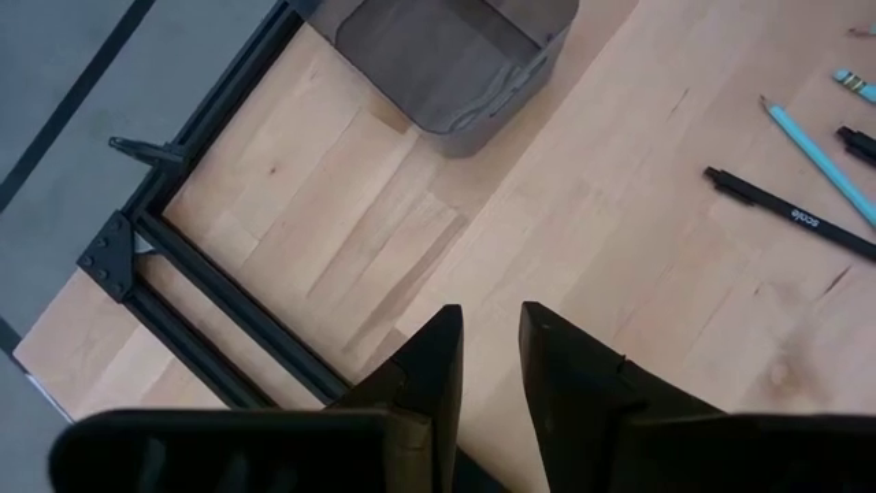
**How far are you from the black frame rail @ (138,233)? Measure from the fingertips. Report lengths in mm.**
I estimate 392 millimetres.

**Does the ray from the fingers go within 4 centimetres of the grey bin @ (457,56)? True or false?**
false

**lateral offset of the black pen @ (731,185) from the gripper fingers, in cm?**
My estimate is 20.3 centimetres to the right.

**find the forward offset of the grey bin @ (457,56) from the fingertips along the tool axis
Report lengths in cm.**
31.5 centimetres.

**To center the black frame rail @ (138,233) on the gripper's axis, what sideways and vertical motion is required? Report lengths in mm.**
Move the gripper 277 millimetres to the left and 62 millimetres down.

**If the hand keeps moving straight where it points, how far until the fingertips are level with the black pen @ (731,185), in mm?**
225 millimetres ahead.

